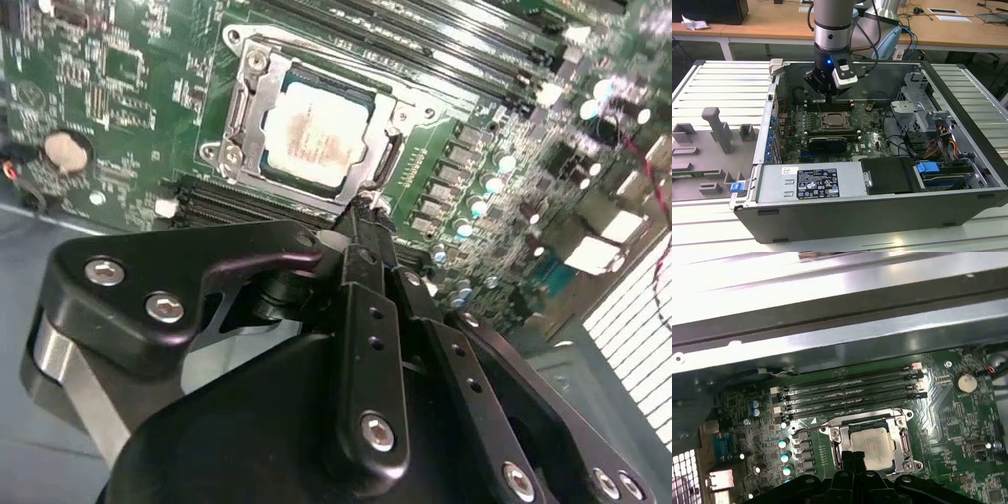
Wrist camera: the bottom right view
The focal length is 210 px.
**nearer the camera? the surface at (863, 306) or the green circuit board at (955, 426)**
The surface at (863, 306)

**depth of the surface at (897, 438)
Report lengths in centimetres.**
Around 22 cm

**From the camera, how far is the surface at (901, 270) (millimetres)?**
Around 258 mm

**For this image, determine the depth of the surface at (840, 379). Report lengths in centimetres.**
Around 23 cm

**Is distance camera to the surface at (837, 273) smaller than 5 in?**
No

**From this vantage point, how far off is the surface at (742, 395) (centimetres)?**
Around 23 cm

